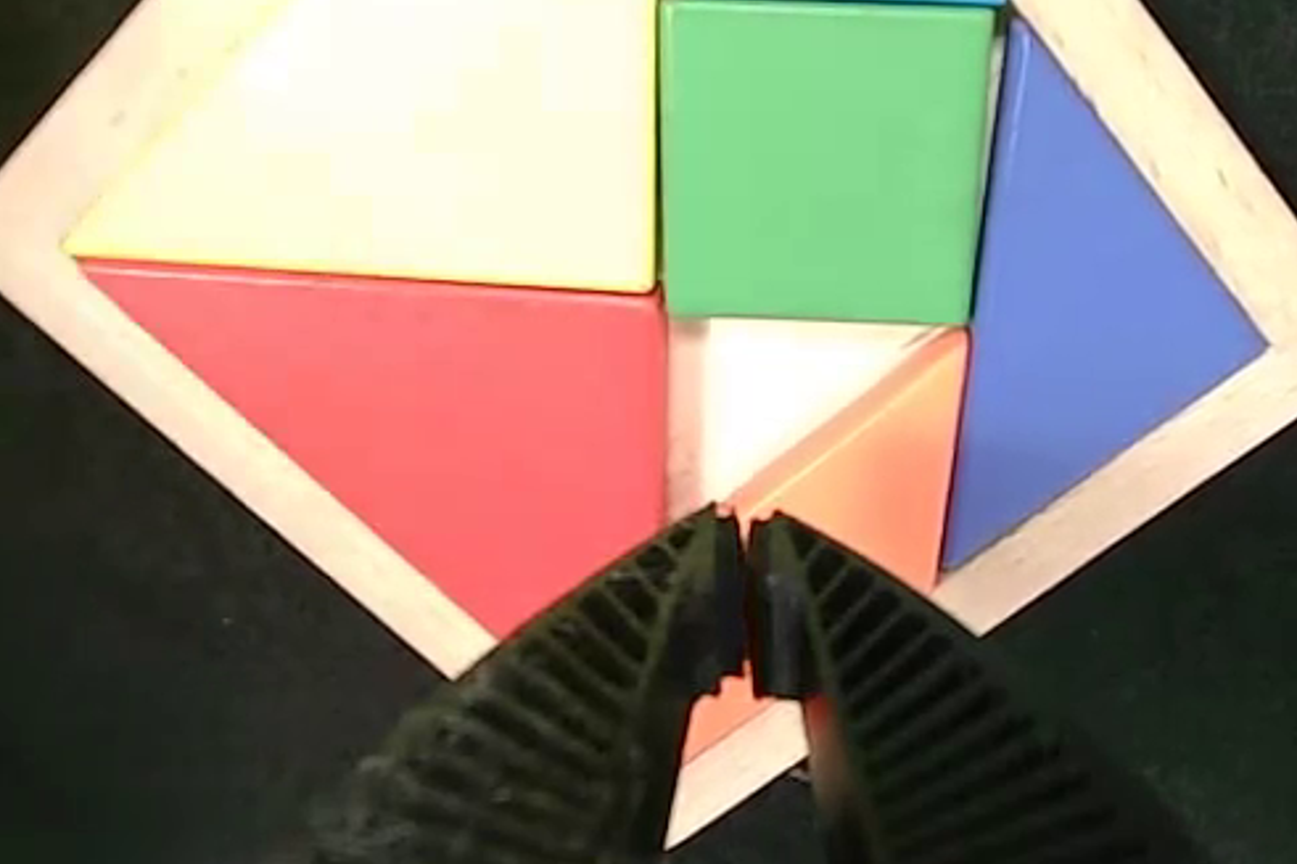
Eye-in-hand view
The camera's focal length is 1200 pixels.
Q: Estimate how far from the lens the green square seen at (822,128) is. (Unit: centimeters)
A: Approximately 13.1 cm.
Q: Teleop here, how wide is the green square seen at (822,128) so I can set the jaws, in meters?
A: Approximately 0.036 m.
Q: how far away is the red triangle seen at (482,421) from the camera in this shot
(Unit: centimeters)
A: Approximately 14.9 cm.
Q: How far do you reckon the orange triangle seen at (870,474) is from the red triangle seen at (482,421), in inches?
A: Approximately 1.9 in.
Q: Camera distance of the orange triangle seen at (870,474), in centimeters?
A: Approximately 14.7 cm.
